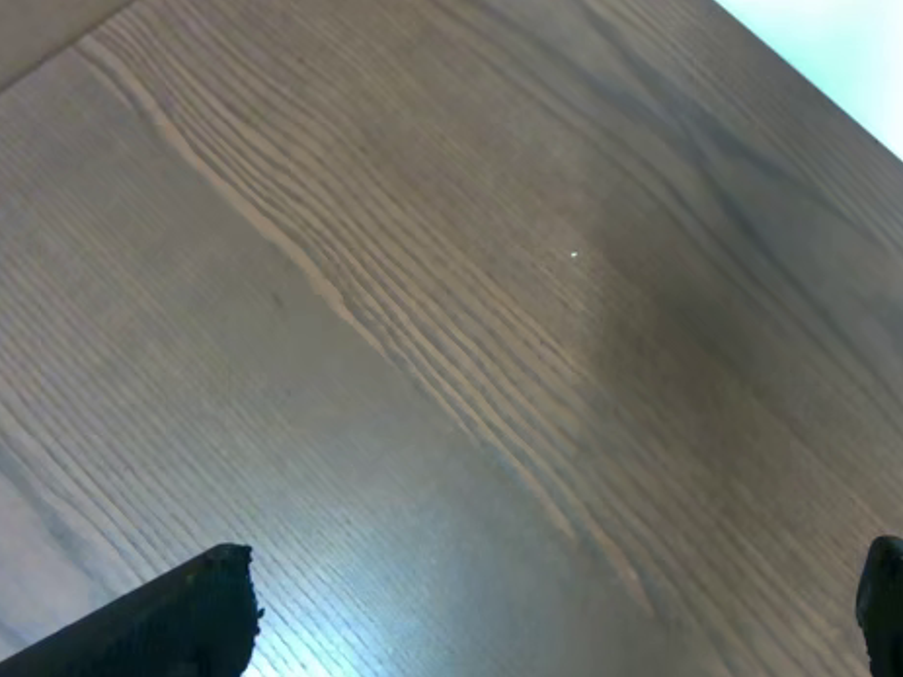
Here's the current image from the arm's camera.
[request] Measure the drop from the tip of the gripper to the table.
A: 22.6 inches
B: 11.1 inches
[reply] B
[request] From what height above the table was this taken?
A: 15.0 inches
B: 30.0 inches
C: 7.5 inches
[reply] A
